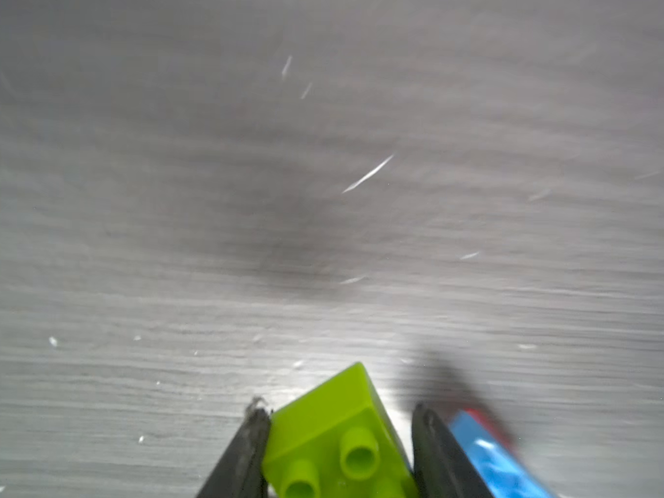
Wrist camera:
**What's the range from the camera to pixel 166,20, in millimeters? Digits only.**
137

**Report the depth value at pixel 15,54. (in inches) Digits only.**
5.3

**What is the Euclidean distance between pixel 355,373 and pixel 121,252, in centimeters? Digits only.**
11.7

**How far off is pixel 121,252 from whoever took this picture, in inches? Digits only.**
5.8

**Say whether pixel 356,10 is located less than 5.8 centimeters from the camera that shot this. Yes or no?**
no

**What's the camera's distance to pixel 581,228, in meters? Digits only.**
0.156

